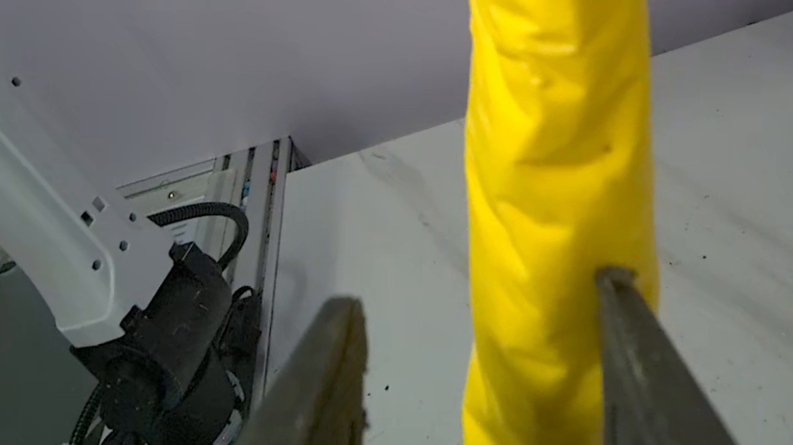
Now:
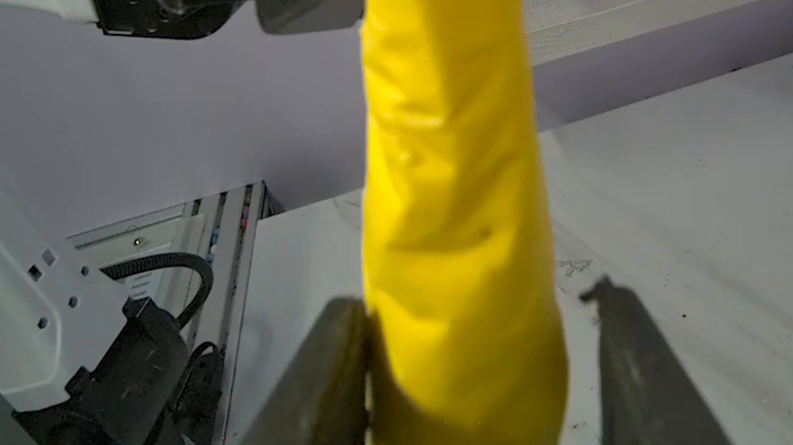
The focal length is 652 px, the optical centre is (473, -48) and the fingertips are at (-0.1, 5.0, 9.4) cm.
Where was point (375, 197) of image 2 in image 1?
[494, 120]
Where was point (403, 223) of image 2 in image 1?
[532, 139]
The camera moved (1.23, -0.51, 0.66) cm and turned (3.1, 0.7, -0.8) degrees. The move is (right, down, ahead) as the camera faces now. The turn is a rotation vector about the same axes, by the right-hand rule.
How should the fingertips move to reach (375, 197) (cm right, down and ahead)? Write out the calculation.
Match in image 1: (494, 120)
Lens distortion: small
With the camera's turn undone = (494, 120) rotated by (-3.1, -0.7, 0.8) degrees = (484, 158)
Parallax in x = 484 - 375 = 109 px
Pixels from centre = 484 - 473 = 11 px
Depth = (focal length * move right - pixels from centre * move ahead) / parallax = (652 * 1.23 - 11 * 0.66) / 109 = (801.96 - 7.26) / 109 = 794.7 / 109 = 7.3 cm
Right of the camera = (x - centre x) * depth / focal length = (375 - 473) * 7.3 / 652 = -1.1 cm
Down from the camera = (y - centre y) * depth / focal length = (197 - (-48)) * 7.3 / 652 = 2.7 cm
Offset = (right, down, depth) - fingertips = (-1.1, 2.7, 7.3) - (-0.1, 5.0, 9.4) = (-1.0, -2.3, -2.1) cm
If I closed now, would that point be between the fingertips? no
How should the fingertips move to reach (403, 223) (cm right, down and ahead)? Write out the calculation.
Match in image 1: (532, 139)
Lens distortion: small
With the camera's turn undone = (532, 139) rotated by (-3.1, -0.7, 0.8) degrees = (522, 178)
Parallax in x = 522 - 403 = 119 px
Pixels from centre = 522 - 473 = 49 px
Depth = (focal length * move right - pixels from centre * move ahead) / parallax = (652 * 1.23 - 49 * 0.66) / 119 = (801.96 - 32.34) / 119 = 769.62 / 119 = 6.5 cm
Right of the camera ~ -0.7 cm
Down from the camera ~ 2.5 cm
Offset = (right, down, depth) - fingertips = (-0.7, 2.5, 6.5) - (-0.1, 5.0, 9.4) = (-0.6, -2.5, -2.9) cm
If I closed now, would that point be between the fingertips? no
